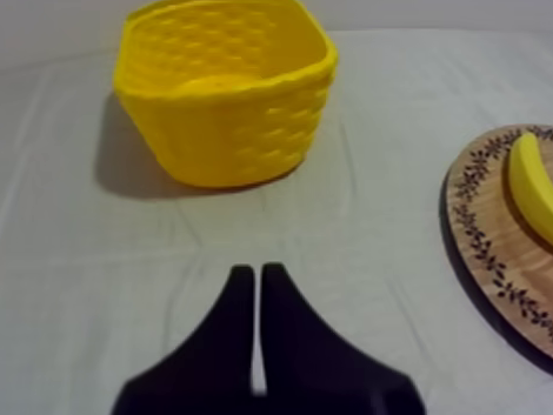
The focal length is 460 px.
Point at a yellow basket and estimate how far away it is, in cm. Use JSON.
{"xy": [230, 57], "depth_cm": 53.9}
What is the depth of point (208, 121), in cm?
35.5
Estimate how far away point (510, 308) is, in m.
0.296
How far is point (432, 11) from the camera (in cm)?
69.0
